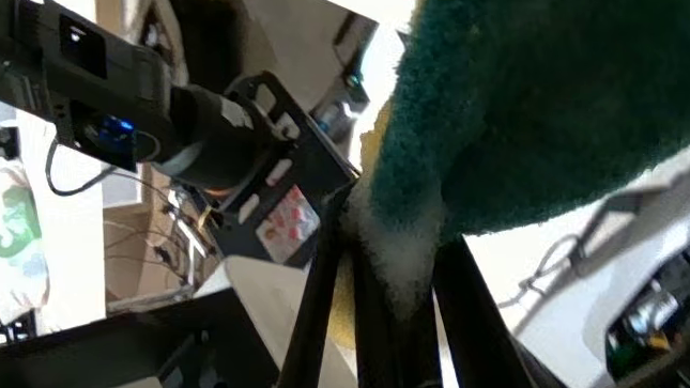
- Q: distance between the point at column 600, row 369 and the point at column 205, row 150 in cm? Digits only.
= 79.8
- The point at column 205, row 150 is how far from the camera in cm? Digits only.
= 59.0
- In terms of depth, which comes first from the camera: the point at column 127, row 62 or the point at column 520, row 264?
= point at column 127, row 62
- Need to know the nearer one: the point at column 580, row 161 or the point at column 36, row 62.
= point at column 580, row 161
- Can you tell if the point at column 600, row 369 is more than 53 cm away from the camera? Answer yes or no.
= Yes
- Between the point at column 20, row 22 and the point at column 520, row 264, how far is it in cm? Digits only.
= 94.7
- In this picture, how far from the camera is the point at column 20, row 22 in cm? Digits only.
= 44.5
